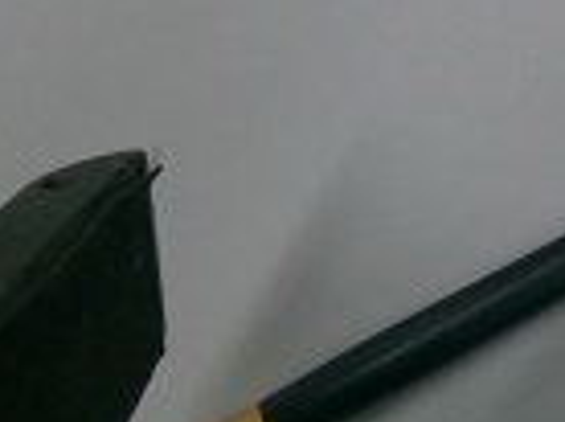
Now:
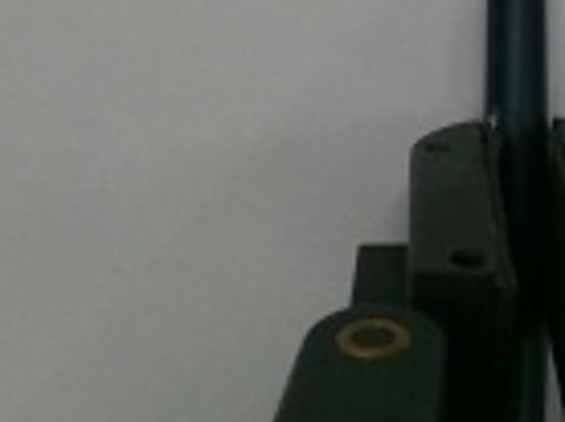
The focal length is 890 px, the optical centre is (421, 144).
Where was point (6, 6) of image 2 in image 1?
hidden
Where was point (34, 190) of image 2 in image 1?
hidden
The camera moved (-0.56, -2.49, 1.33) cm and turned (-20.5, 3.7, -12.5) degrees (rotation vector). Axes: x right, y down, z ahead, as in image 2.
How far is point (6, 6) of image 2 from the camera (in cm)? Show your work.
Same point in image 1: hidden, so can't triangulate
Depth ≈ 11.1 cm
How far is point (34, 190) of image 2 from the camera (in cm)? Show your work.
Same point in image 1: hidden, so can't triangulate
Depth ≈ 11.2 cm
